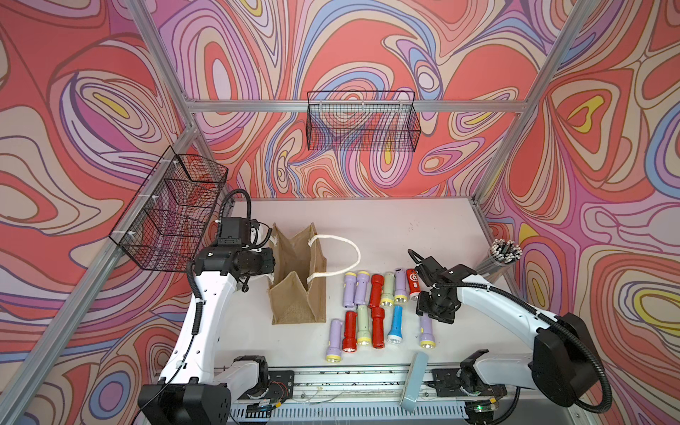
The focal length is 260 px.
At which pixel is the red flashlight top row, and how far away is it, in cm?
(378, 281), 92.5 cm
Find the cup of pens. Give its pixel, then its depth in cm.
(504, 250), 86.4 cm
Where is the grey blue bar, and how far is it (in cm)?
(417, 369), 73.2 cm
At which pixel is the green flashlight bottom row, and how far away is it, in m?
(363, 314), 0.851 m
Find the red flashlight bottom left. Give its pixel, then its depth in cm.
(349, 345), 79.6 cm
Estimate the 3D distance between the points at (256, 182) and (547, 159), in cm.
111.4
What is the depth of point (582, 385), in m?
0.42
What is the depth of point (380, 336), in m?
0.82
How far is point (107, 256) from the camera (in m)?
0.59
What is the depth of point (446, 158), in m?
1.11
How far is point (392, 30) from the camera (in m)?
0.77
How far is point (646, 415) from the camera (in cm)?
58.0
